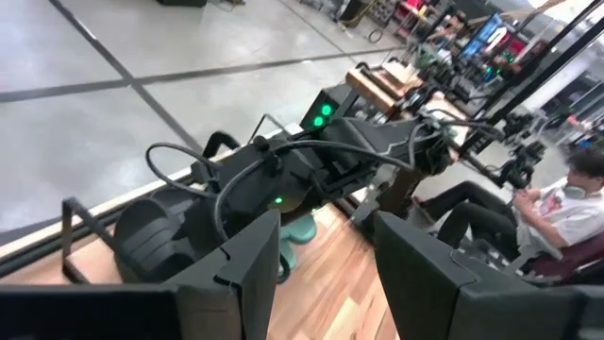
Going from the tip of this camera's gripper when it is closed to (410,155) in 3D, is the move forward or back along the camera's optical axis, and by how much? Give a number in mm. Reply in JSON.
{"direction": "forward", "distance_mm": 285}

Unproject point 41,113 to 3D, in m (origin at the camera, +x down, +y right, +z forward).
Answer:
(-0.312, -1.386, 1.599)

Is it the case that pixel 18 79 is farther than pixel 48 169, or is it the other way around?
pixel 18 79

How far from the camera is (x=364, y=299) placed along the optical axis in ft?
2.27

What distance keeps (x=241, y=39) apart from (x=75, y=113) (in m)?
2.26

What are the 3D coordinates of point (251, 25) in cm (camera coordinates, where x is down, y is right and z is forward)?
(-192.8, -68.5, 397.4)

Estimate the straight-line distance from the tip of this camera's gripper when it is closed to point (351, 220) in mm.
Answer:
751

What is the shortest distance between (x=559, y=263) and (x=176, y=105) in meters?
2.75

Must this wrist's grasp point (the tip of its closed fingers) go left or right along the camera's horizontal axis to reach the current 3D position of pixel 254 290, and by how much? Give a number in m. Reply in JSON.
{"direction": "left", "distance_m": 0.022}

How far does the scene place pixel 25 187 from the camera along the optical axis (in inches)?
51.83

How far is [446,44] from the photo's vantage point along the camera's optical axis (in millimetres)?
3021

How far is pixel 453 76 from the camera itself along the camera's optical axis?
2621 millimetres

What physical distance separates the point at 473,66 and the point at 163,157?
293.7 cm

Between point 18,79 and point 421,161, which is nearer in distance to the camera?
point 421,161

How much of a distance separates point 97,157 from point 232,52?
2017mm

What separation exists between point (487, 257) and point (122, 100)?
2629 millimetres

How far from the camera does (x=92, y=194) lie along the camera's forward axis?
1.45 m

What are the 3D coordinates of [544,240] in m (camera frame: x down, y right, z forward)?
(0.453, 1.612, 2.029)

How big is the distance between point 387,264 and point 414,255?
0.060 ft

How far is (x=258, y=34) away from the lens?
387.8 centimetres

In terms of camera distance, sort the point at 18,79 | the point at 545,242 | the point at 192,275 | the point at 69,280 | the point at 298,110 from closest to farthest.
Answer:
the point at 192,275
the point at 69,280
the point at 18,79
the point at 545,242
the point at 298,110

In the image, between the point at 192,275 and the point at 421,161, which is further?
the point at 421,161

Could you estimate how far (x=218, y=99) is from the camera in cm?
248.7

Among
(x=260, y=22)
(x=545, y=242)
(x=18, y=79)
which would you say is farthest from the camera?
(x=260, y=22)

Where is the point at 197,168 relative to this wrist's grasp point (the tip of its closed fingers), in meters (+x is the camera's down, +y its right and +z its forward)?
(-0.024, -0.143, 0.274)

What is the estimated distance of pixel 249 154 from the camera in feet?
0.98

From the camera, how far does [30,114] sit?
156.4cm
